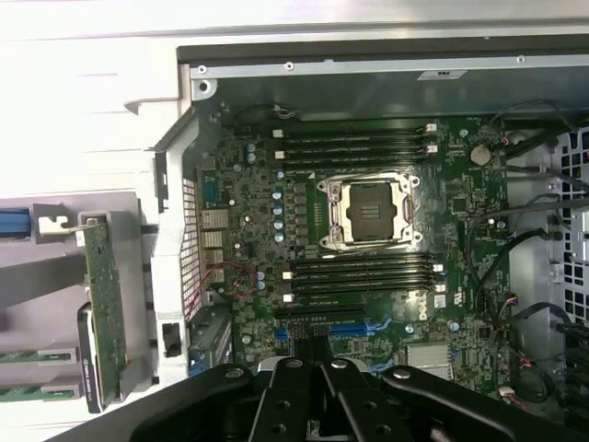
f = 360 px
[INFO] nearest to cam (point <152, 100>|point <280, 92>): Point <152, 100>.
[INFO] point <268, 250> → point <102, 319> length: 15.8 centimetres.
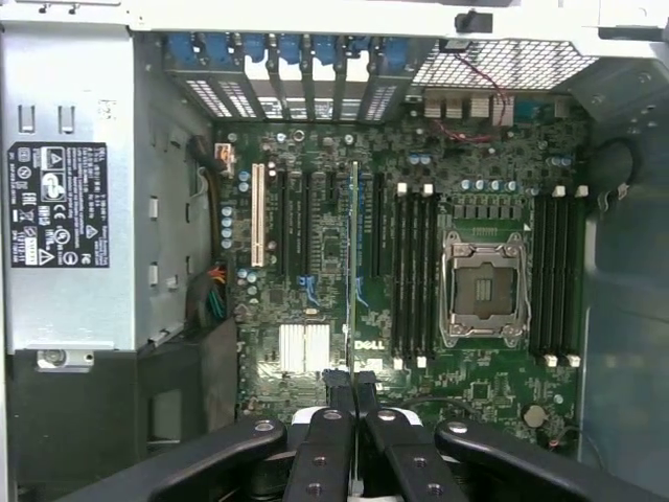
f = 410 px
[INFO] nearest to cam (point <430, 69>|point <621, 28>): Point <621, 28>.
[INFO] point <491, 86> → point <621, 28> length: 9.9 centimetres.
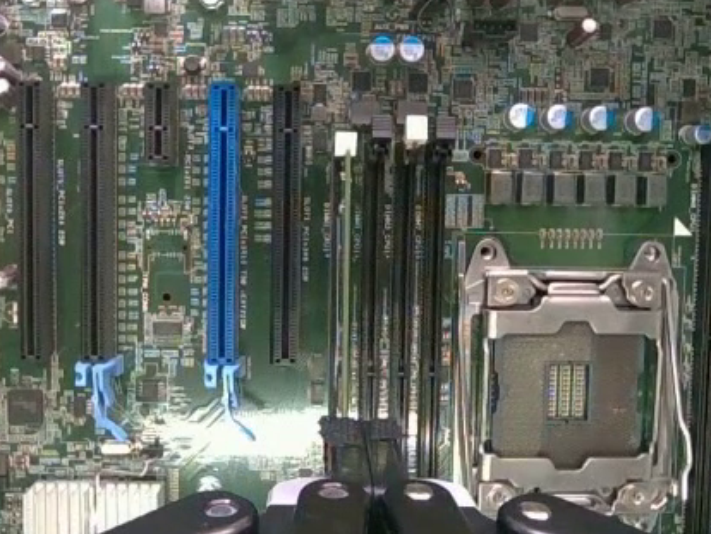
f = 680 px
[INFO] point <598, 84> → point <52, 291> length: 19.4 centimetres.
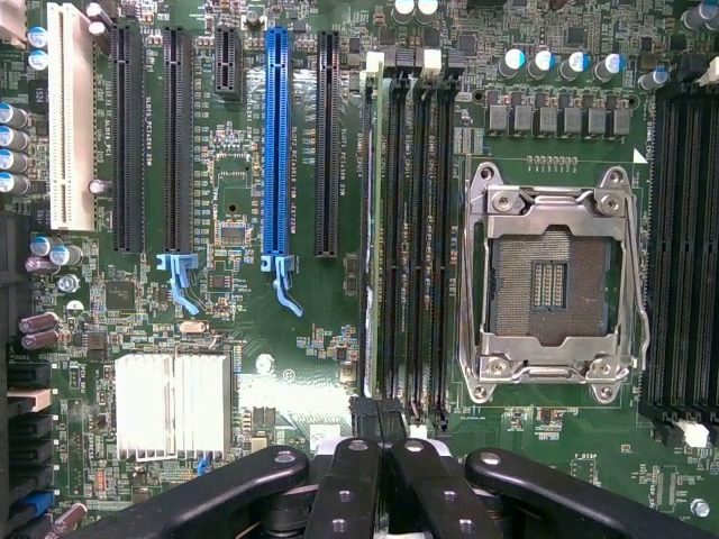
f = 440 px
[INFO] point <626, 403> → point <281, 438> length: 15.3 centimetres.
